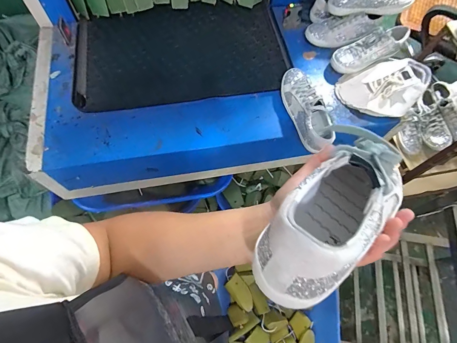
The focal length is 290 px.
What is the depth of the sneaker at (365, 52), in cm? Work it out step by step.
Edges: (332, 67), (410, 31)
True span parallel to the image plane ≈ 25.5 cm
Span in the image = √((410 - 332)² + (67 - 31)²) = 86 px
Depth = focal length × true span / span in the image = 290 × 25.5 / 86 = 86.0 cm
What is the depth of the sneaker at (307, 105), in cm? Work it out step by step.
Edges: (288, 70), (324, 146)
True span parallel to the image plane ≈ 22.3 cm
Span in the image = √((324 - 288)² + (146 - 70)²) = 84 px
Depth = focal length × true span / span in the image = 290 × 22.3 / 84 = 77.0 cm
